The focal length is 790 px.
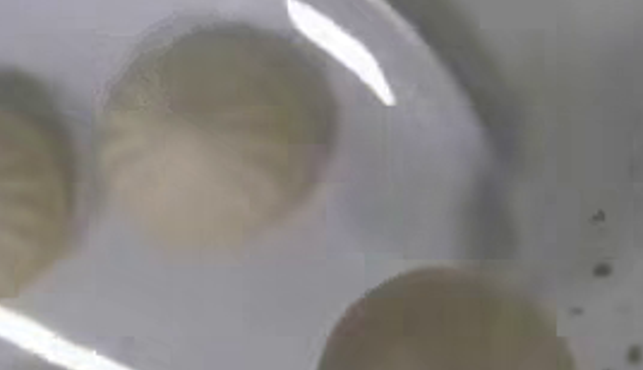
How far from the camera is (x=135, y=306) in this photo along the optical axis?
0.354 meters

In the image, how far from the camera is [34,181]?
1.131ft

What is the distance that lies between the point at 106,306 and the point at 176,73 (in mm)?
106

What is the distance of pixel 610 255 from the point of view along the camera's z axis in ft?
1.193

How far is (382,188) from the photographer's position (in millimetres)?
349

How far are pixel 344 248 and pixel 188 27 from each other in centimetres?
11.5

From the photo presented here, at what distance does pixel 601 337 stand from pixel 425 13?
174 mm

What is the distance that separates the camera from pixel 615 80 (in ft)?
1.196

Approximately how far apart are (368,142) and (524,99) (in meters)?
0.079

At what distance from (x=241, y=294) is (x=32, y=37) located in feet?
0.452

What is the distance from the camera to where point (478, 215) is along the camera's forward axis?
0.360 meters

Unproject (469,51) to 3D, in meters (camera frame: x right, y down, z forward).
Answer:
(0.069, -0.061, 0.363)

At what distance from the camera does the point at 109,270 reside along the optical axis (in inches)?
13.93

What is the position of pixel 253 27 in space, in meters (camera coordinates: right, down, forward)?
(-0.028, -0.066, 0.343)

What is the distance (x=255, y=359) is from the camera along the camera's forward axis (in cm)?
35.5

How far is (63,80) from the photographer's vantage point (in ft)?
1.148

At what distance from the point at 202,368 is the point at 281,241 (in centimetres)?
6.7

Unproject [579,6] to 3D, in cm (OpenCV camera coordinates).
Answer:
(12.2, -8.4, 36.4)
